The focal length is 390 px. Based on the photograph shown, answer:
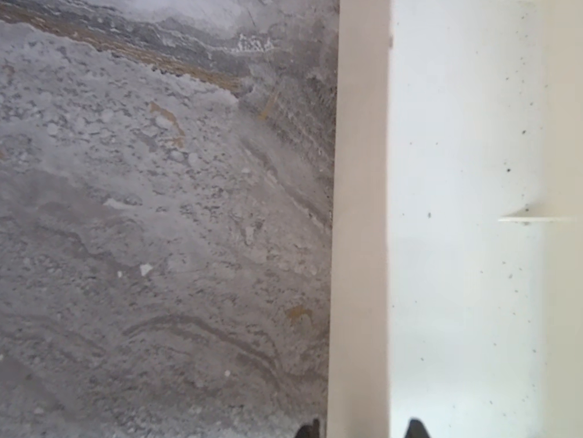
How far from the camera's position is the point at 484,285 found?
140 millimetres

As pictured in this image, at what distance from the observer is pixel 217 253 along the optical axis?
0.137 metres

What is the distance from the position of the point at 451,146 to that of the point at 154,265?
11.1cm

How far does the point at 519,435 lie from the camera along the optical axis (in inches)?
5.61

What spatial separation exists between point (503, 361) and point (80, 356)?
0.482 ft

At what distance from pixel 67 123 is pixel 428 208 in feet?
0.404

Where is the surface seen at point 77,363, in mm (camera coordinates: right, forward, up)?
(-64, 134, -42)

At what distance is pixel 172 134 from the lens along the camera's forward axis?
0.456 ft

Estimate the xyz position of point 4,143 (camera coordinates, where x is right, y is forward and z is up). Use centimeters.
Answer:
(-8.5, 13.7, 2.2)

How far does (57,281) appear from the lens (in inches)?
5.34

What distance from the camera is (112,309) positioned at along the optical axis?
136mm

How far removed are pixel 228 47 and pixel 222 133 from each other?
2.8cm

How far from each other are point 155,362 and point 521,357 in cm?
13.4

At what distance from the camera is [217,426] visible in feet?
0.441

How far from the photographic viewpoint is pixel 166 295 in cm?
13.6

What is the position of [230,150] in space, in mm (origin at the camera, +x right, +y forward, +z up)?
(-19, 139, 22)

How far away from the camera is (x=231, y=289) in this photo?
0.450ft

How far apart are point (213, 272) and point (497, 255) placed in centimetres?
10.4
